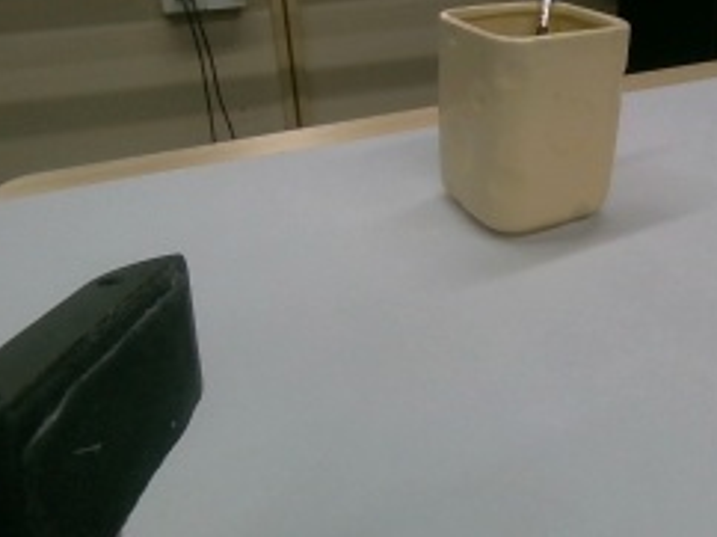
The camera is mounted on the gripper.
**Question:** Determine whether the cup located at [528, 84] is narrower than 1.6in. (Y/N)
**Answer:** N.

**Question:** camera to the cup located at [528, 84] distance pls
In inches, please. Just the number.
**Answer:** 12.1

